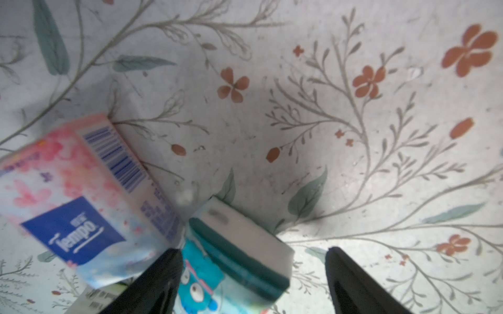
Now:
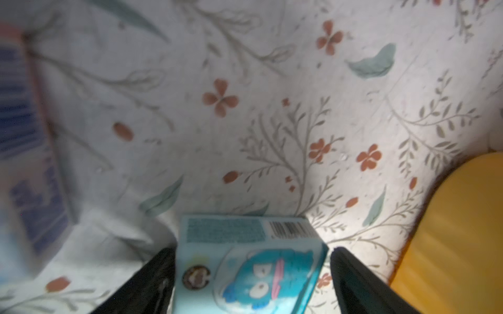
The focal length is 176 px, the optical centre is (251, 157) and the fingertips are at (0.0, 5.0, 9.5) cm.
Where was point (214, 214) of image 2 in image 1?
[272, 194]
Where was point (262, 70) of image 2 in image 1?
[258, 34]
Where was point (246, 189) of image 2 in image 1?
[294, 161]
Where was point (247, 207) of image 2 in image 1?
[304, 179]
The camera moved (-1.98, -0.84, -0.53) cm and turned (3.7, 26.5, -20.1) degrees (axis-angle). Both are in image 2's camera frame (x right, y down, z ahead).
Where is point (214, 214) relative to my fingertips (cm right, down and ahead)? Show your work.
Match in image 1: (272, 194)
Lens distortion: small
With the camera's turn undone = (272, 194) rotated by (-3.7, -26.5, 20.1) degrees = (171, 199)
Parallax in x = 171 - 214 = -43 px
Pixels from centre = 171 - 251 = -80 px
Depth = (focal length * move right - pixels from centre * move ahead) / parallax = (176 * (-1.98) - (-80) * (-0.53)) / (-43) = (-348.48 - 42.4) / (-43) = -390.88 / (-43) = 9.1 cm
Right of the camera = (x - centre x) * depth / focal length = (214 - 251) * 9.1 / 176 = -1.9 cm
Down from the camera = (y - centre y) * depth / focal length = (214 - 157) * 9.1 / 176 = 2.9 cm
From the fingertips = (right, down, depth) - fingertips = (-1.9, 2.9, 9.1) - (0.0, 5.0, 9.5) = (-1.9, -2.1, -0.4) cm
Between the fingers? no
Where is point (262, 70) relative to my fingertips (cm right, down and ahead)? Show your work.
Match in image 1: (258, 34)
Lens distortion: small
With the camera's turn undone = (258, 34) rotated by (-3.7, -26.5, 20.1) degrees = (217, 42)
Parallax in x = 217 - 262 = -45 px
Pixels from centre = 217 - 251 = -34 px
Depth = (focal length * move right - pixels from centre * move ahead) / parallax = (176 * (-1.98) - (-34) * (-0.53)) / (-45) = (-348.48 - 18.02) / (-45) = -366.5 / (-45) = 8.1 cm
Right of the camera ≈ 0.5 cm
Down from the camera ≈ -3.7 cm
From the fingertips = (right, down, depth) - fingertips = (0.5, -3.7, 8.1) - (0.0, 5.0, 9.5) = (0.5, -8.7, -1.4) cm
Between the fingers? no
